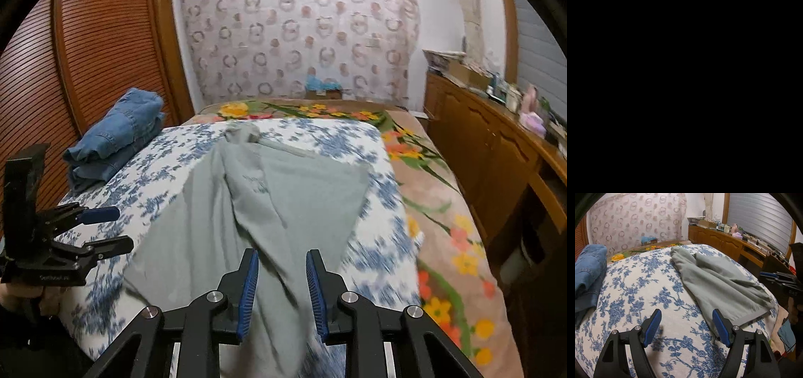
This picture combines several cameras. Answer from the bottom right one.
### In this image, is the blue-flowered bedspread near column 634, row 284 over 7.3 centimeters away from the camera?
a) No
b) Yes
b

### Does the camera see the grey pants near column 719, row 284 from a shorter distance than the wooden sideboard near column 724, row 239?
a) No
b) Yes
b

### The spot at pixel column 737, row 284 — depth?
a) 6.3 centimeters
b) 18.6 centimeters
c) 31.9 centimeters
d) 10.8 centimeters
b

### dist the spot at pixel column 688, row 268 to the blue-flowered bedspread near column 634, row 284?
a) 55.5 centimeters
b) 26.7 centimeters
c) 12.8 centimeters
c

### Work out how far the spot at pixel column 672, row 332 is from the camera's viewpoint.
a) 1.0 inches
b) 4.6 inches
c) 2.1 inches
b

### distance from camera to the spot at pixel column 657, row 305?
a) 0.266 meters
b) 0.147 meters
b

